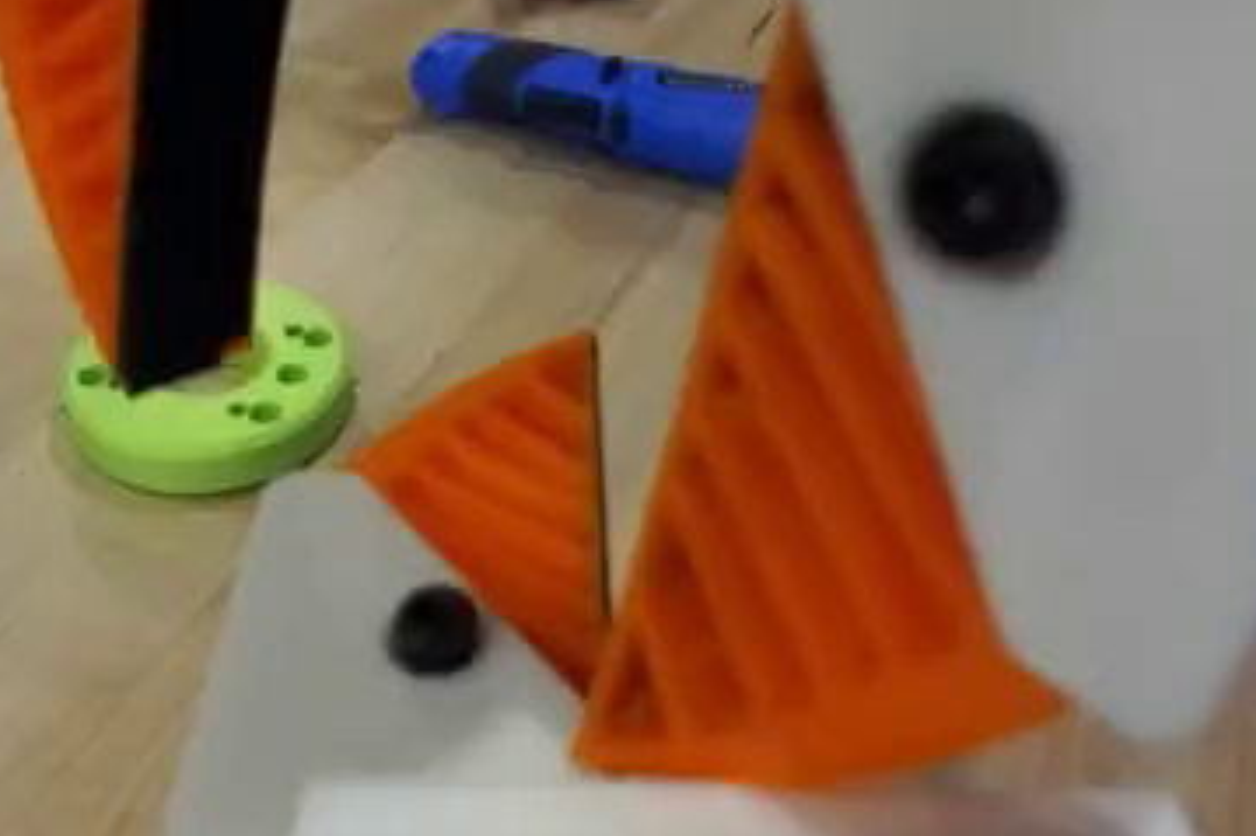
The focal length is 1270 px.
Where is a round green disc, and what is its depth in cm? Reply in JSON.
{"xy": [229, 428], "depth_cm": 38.0}
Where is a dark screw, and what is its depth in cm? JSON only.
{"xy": [439, 631], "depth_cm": 10.9}
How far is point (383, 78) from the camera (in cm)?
60.8
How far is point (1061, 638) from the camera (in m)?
0.09
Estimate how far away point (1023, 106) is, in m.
0.08
